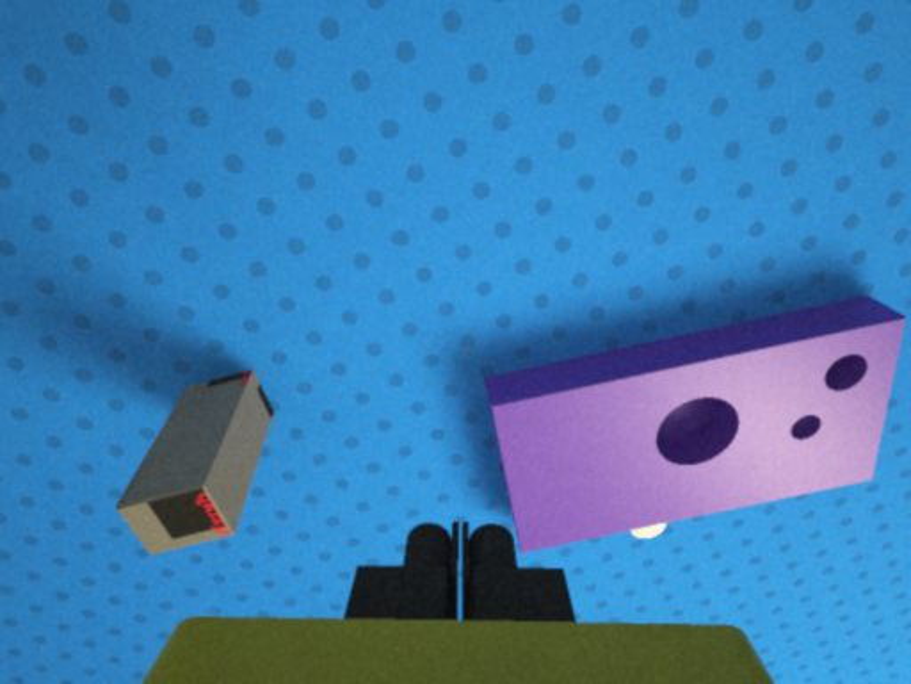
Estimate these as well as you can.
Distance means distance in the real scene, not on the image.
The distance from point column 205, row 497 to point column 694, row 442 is 9.8 inches.
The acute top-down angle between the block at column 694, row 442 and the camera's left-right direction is 11 deg.
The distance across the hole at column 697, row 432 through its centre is 1.7 inches.
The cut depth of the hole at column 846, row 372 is 0.6 inches.
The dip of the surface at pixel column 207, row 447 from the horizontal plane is 90 deg.
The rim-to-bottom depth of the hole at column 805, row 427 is 0.3 inches.
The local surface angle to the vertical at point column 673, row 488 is 90 deg.
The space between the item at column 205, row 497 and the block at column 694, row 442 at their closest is 4.3 inches.
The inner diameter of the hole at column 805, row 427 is 0.6 inches.
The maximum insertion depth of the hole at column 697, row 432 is 0.9 inches.
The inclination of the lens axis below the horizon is 61 deg.
